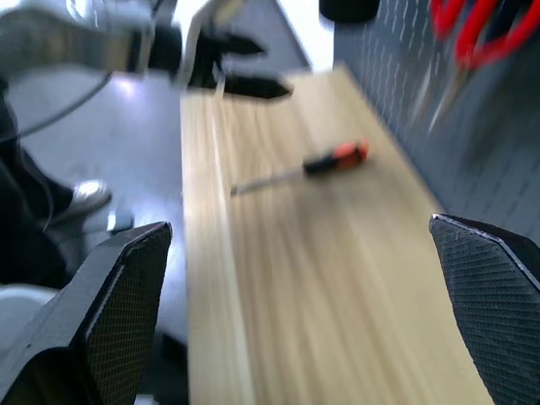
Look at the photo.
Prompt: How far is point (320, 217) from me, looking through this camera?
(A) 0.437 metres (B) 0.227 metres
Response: A

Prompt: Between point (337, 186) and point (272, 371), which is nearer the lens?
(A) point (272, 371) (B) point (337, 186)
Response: A

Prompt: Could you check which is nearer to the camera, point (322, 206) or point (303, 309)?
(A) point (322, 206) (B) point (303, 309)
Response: B

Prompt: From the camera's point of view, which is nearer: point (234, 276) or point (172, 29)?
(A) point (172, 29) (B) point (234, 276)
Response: A

